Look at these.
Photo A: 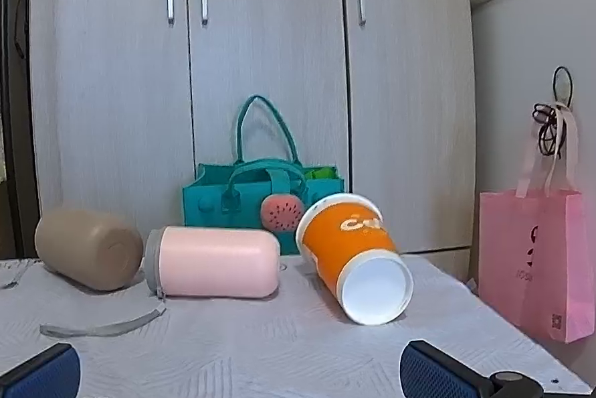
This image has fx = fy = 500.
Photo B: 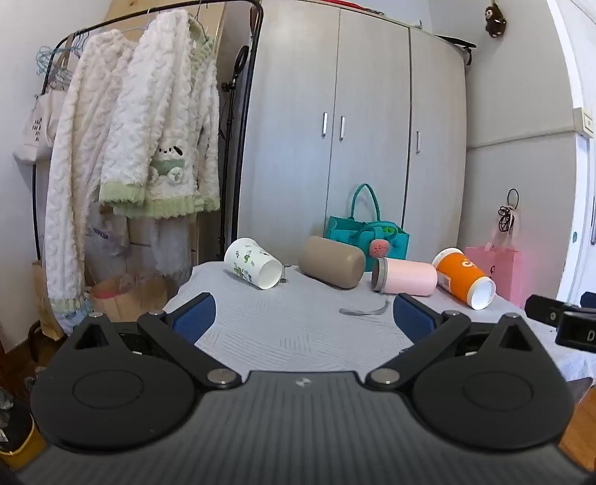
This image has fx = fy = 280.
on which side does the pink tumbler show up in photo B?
Right.

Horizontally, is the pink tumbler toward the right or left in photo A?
Left.

